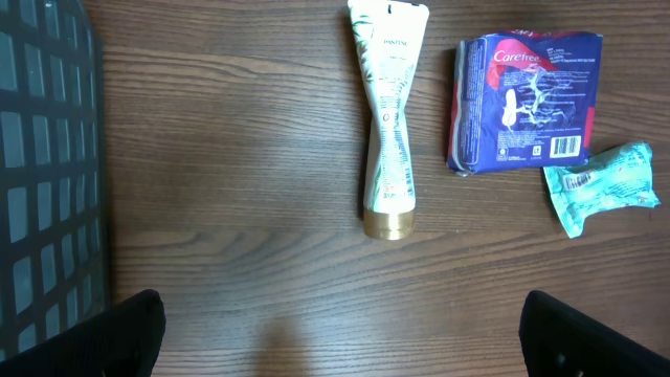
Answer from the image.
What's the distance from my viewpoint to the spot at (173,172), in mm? 309 millimeters
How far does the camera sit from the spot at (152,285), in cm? 32 centimeters
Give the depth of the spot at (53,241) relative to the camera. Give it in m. 0.20 meters
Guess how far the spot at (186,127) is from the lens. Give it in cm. 31 centimeters
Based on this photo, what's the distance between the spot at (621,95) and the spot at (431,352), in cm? 36 centimeters
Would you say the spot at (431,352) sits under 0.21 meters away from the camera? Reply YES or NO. NO
